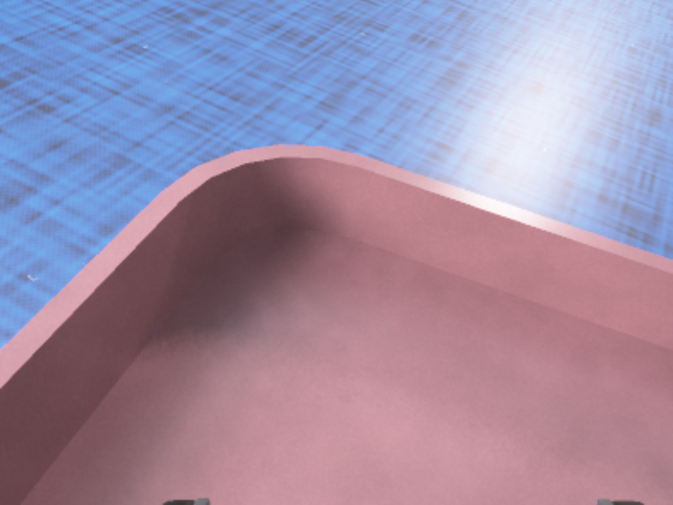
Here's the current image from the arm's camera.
**Question:** So how far away from us is the tray at column 407, row 464 in this picture (cm)? Round it. Don't use digits.
**Answer:** thirteen centimetres

**Question:** Give me the range from the camera to the surface at column 486, row 200. Report lengths in cm. Round it. Don't use digits.
**Answer:** sixteen centimetres

**Question:** Which is more close to camera, the surface at column 232, row 114 or the surface at column 412, row 389?
**Answer:** the surface at column 412, row 389

**Question:** what is distance of the surface at column 500, row 502 to the camera
Report lengths in cm. Round it. Don't use digits.
**Answer:** twelve centimetres

**Question:** Is it the surface at column 97, row 461 or the surface at column 347, row 210 that's farther from the camera?
**Answer:** the surface at column 347, row 210

**Question:** What's the camera depth reading for the surface at column 351, row 473 (cm)? Round it. Don't use digits.
**Answer:** thirteen centimetres

**Question:** The tray at column 407, row 464 from the surface at column 232, row 114, distance (cm)? Round it. Don't use digits.
**Answer:** eighteen centimetres

